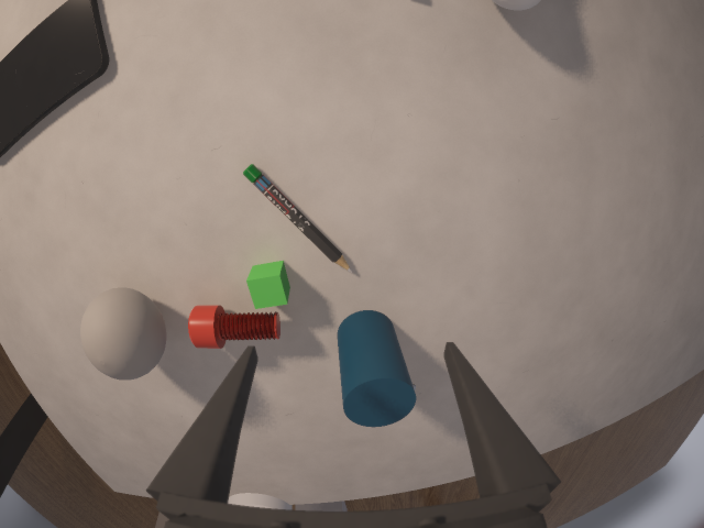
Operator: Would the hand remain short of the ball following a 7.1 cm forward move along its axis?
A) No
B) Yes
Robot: A
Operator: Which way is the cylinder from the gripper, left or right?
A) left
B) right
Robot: B
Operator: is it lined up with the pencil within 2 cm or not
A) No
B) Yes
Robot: A
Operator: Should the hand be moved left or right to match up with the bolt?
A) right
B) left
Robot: B
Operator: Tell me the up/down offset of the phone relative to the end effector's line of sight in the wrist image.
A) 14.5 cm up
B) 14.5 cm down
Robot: A
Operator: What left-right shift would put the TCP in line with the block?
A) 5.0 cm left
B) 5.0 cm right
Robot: A
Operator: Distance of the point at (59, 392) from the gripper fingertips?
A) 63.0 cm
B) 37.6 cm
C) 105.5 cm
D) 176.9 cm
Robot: B
